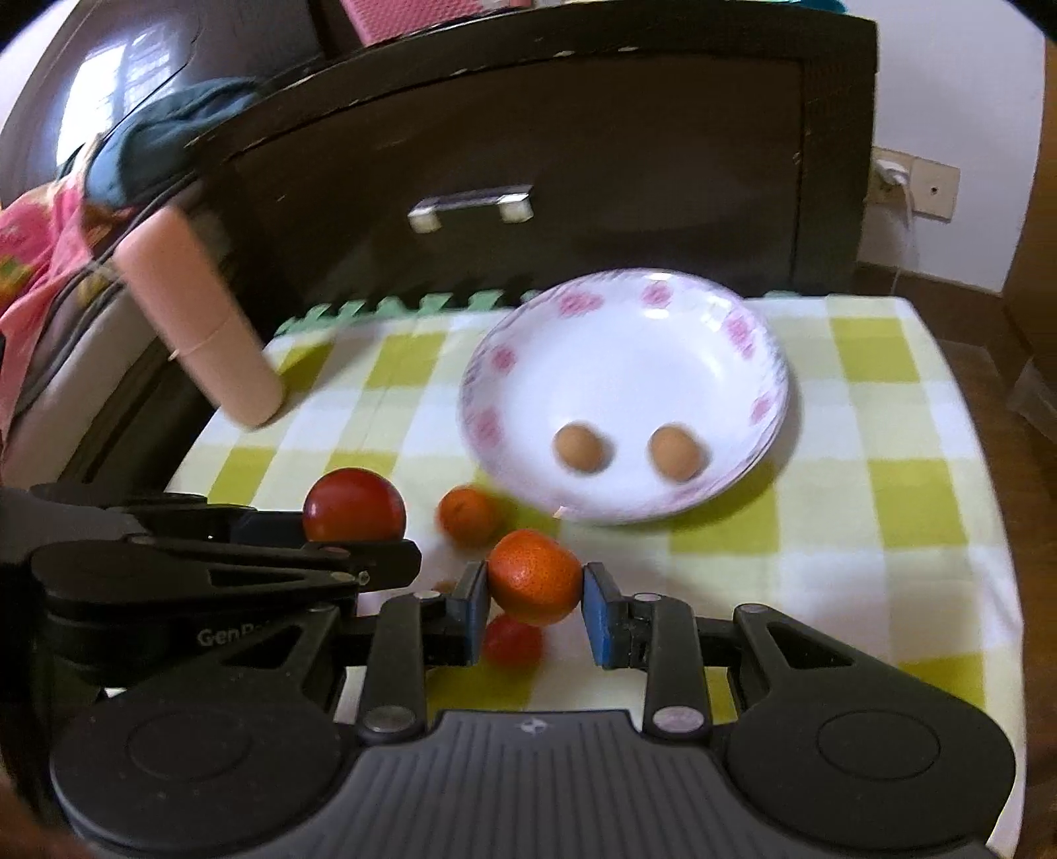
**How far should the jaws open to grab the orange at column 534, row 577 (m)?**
Around 0.029 m

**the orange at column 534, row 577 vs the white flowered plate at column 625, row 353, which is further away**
The white flowered plate

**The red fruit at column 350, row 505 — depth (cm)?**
Around 18.5 cm

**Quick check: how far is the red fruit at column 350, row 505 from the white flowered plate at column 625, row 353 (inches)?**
Around 7.9 in

